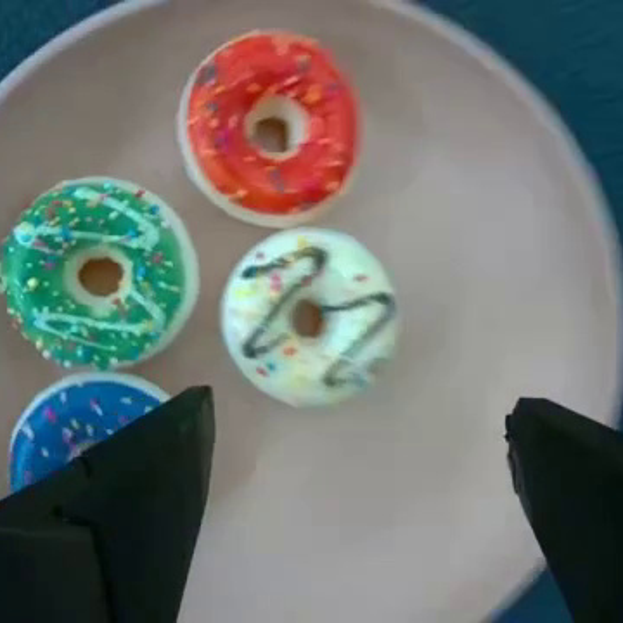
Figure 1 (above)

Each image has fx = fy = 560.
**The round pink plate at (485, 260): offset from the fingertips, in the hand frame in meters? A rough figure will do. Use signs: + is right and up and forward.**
+0.04, +0.01, +0.07

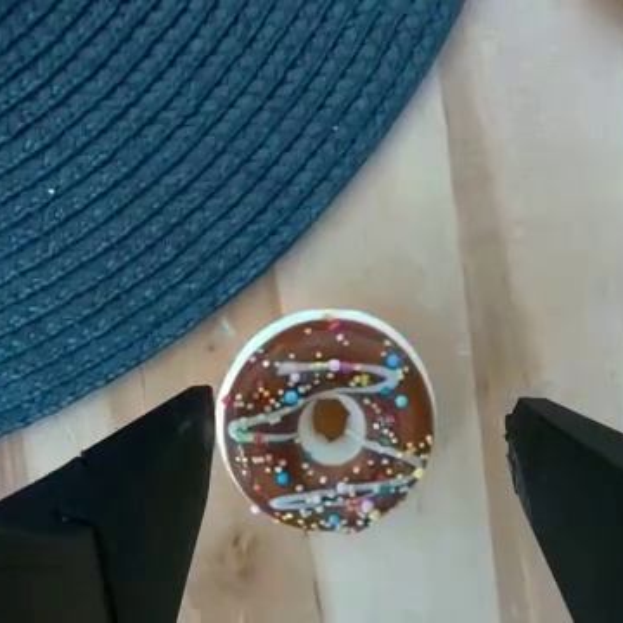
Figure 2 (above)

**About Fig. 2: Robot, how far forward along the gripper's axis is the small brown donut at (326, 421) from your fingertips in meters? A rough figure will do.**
0.01

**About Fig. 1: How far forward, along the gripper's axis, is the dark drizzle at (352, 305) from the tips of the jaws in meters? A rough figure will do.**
0.04

